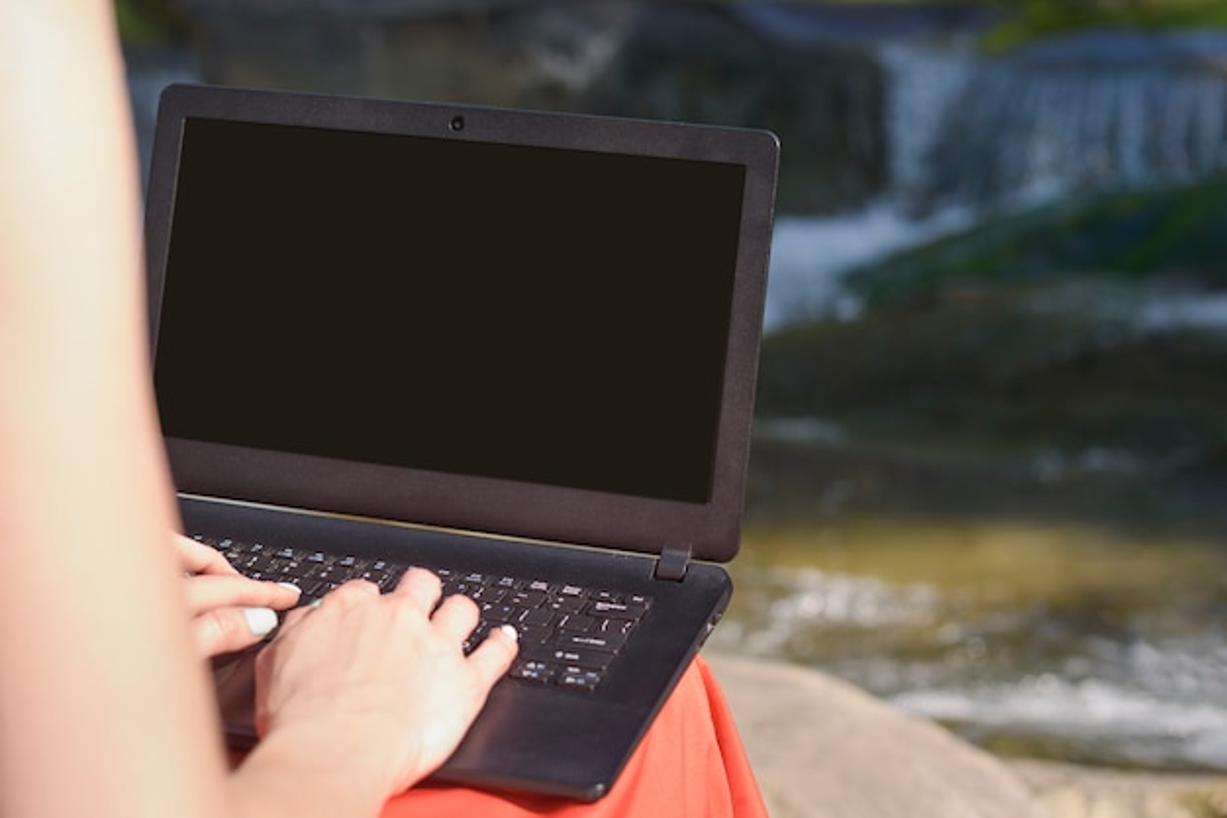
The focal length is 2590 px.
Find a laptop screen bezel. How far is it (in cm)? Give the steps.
Pixel: (487, 491)
Edge pixels: (146, 238), (751, 414)
Span in pixels = √((751 - 146)² + (414 - 238)²) = 630 px
Actual span ≈ 33.3 cm
Depth = focal length · actual span / span in pixels = 2590 · 33.3 / 630 = 136.9 cm
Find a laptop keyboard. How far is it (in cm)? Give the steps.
Pixel: (500, 599)
Edge pixels: (198, 540), (626, 638)
Span in pixels = √((626 - 198)² + (638 - 540)²) = 439 px
Actual span ≈ 21.0 cm
Depth = focal length · actual span / span in pixels = 2590 · 21.0 / 439 = 123.9 cm
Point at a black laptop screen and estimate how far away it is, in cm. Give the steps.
Pixel: (449, 306)
Edge pixels: (167, 277), (726, 336)
Span in pixels = √((726 - 167)² + (336 - 277)²) = 562 px
Actual span ≈ 30.1 cm
Depth = focal length · actual span / span in pixels = 2590 · 30.1 / 562 = 138.7 cm
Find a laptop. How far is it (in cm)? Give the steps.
Pixel: (469, 385)
Edge pixels: (187, 85), (692, 656)
Span in pixels = √((692 - 187)² + (656 - 85)²) = 762 px
Actual span ≈ 40.5 cm
Depth = focal length · actual span / span in pixels = 2590 · 40.5 / 762 = 137.7 cm
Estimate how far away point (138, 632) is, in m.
0.878
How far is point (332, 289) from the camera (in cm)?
139.8
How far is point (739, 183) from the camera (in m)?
1.339
